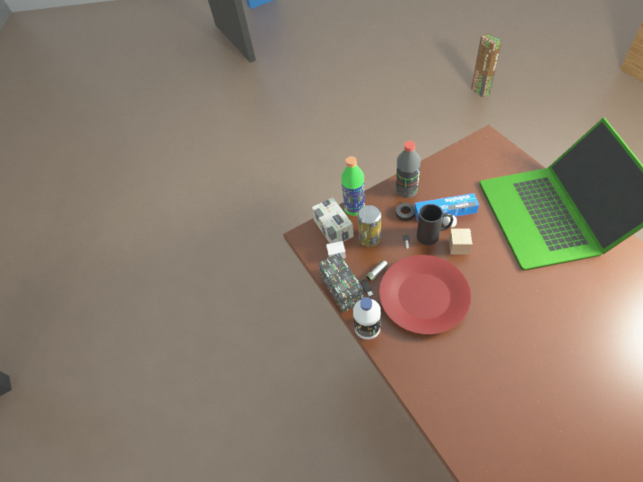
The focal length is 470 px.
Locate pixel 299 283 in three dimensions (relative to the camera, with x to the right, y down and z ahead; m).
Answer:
(-0.111, 0.212, 2.316)

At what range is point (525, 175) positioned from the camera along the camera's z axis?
146.4cm

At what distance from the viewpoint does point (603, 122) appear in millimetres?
1330

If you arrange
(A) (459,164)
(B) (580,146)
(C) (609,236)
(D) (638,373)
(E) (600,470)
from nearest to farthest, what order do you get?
1. (E) (600,470)
2. (D) (638,373)
3. (C) (609,236)
4. (B) (580,146)
5. (A) (459,164)

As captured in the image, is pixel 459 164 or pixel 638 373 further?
pixel 459 164

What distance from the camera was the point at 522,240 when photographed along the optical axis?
4.347ft

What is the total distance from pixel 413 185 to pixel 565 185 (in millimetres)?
460

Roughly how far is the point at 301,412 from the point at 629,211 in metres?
1.41

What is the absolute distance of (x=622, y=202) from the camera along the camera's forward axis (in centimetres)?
124.3

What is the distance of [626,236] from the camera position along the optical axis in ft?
4.01

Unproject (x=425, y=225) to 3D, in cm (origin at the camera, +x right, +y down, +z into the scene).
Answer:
(29.0, -4.4, 129.3)

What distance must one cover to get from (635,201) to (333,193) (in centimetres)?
162.5

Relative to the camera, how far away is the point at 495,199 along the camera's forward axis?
1421mm

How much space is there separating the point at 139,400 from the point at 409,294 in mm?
1412

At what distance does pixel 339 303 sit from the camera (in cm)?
125.3

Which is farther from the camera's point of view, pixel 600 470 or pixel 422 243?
pixel 422 243

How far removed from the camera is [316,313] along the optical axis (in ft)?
7.26
